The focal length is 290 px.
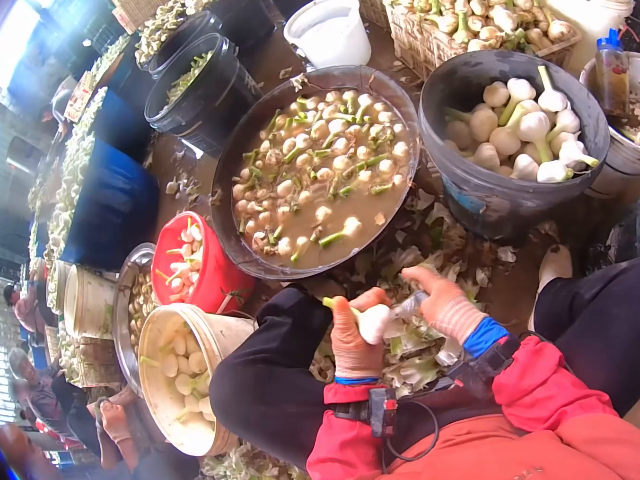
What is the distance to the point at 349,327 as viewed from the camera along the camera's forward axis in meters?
0.384

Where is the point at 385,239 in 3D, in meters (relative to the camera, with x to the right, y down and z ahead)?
(0.169, -0.001, 0.744)

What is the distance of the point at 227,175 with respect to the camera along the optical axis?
90.1 centimetres

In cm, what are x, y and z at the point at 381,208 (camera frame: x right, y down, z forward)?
(13.8, -7.1, 65.1)

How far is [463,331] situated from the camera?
1.091ft

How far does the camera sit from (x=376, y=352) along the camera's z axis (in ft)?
1.311

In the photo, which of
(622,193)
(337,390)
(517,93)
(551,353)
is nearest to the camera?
(551,353)

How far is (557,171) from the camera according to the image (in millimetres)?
355

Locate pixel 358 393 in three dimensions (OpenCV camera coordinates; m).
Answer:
(0.041, 0.204, 0.352)

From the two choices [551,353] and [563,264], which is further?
[563,264]

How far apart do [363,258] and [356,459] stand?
51.9cm

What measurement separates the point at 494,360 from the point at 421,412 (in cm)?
15.8

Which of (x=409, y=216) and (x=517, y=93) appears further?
(x=409, y=216)

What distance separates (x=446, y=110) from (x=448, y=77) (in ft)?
0.290

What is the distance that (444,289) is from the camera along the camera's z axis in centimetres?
37.1

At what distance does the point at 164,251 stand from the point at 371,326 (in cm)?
71.5

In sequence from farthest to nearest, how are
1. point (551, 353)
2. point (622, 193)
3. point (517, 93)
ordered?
point (622, 193)
point (517, 93)
point (551, 353)

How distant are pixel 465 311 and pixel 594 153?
0.365 m

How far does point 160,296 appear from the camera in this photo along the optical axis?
2.508 ft

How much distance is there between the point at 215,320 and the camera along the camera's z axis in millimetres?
550

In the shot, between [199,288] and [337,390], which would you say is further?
[199,288]

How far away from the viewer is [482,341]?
0.308m

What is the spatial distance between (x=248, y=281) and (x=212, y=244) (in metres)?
0.150
